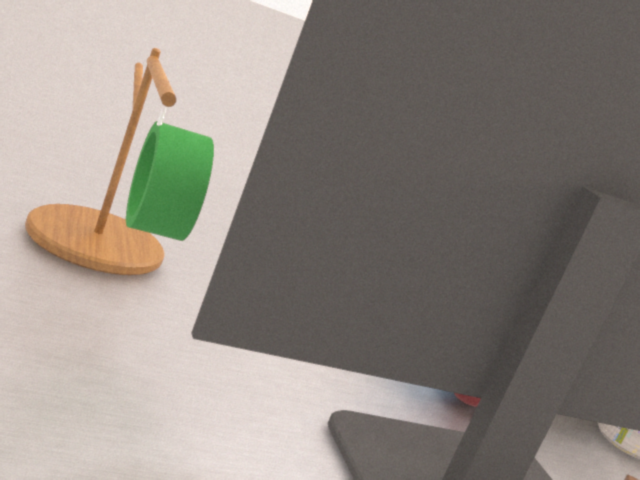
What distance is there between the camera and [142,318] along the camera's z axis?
0.848 meters

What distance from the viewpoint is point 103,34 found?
89.15 inches

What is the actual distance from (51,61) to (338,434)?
1.235m

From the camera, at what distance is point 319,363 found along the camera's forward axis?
0.674 m

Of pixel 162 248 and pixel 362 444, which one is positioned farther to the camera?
pixel 162 248

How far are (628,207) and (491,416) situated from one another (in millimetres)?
193

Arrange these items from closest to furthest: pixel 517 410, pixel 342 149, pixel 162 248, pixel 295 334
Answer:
pixel 342 149 < pixel 295 334 < pixel 517 410 < pixel 162 248

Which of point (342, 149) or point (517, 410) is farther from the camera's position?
point (517, 410)

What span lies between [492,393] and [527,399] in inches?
1.08

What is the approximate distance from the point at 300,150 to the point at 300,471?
0.260 metres

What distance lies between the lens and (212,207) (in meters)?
1.254

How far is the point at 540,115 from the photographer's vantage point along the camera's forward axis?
2.111 ft

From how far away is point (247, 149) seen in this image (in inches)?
65.59

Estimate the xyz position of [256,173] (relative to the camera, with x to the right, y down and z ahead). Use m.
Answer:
(-0.043, -0.045, 0.601)

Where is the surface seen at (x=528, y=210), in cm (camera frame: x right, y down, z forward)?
(15.6, -2.2, 67.2)

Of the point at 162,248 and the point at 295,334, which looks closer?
the point at 295,334

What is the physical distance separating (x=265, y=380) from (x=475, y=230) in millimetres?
266

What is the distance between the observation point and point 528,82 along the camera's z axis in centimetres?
63.1

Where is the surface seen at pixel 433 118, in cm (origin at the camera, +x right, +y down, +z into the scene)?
(7.9, -8.4, 62.1)

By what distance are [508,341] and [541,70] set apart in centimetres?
21.6

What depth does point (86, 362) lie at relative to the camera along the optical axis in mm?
735

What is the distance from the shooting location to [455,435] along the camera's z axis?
83.9 cm

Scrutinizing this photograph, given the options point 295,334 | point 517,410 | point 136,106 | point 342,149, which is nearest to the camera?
point 342,149
